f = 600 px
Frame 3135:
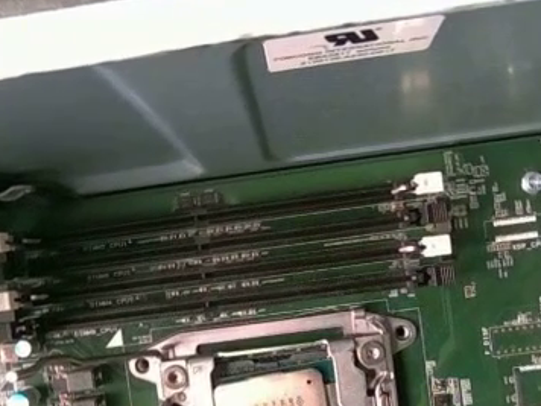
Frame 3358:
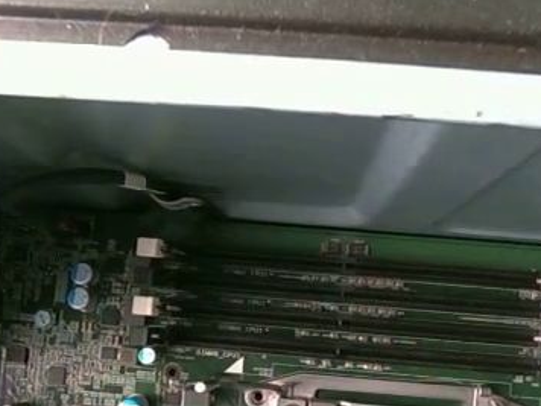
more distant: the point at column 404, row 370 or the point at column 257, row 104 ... The point at column 404, row 370.
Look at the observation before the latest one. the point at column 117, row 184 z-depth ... 21.2 cm.
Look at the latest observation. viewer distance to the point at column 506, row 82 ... 7.5 cm.
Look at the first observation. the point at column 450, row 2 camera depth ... 7.1 cm.
